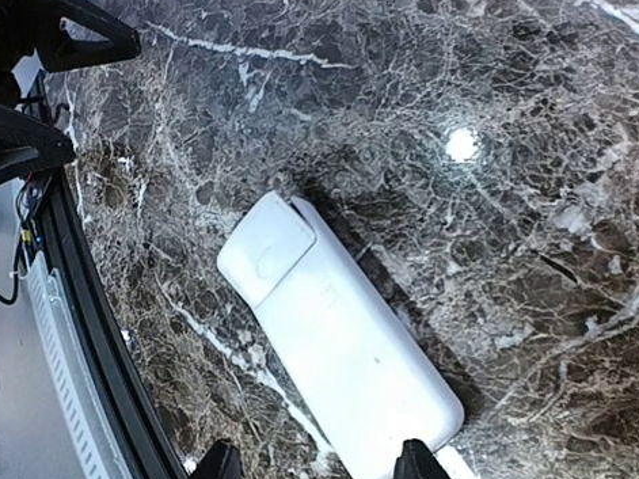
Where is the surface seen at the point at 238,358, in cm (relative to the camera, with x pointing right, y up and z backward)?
(-4.4, -6.5, -24.4)

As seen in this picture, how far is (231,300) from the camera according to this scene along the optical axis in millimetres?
255

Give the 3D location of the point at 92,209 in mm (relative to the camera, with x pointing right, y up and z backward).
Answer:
(-203, 26, -383)

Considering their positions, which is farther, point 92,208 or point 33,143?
point 92,208

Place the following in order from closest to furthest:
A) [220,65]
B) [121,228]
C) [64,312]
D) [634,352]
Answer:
[634,352] → [220,65] → [121,228] → [64,312]

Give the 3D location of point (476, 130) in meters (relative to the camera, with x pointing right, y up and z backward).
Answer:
(0.067, 0.046, -0.186)

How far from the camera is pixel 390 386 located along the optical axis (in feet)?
0.555

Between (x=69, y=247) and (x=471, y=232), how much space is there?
14.62 inches

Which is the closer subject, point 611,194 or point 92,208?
point 611,194

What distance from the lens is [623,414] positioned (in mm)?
132

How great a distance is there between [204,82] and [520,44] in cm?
21.9

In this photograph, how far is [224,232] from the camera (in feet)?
0.879

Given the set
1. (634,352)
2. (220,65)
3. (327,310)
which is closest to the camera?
(634,352)

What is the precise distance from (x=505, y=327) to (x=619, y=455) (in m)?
0.067

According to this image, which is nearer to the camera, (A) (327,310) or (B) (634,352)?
(B) (634,352)

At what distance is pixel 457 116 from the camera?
7.58 inches

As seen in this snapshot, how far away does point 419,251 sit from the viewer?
19.3cm

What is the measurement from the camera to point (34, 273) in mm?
443

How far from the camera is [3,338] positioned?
49.3cm

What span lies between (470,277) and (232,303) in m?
0.134

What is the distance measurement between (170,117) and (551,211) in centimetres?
27.5

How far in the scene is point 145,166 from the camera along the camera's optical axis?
1.110ft

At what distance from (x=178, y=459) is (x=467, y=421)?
0.608ft
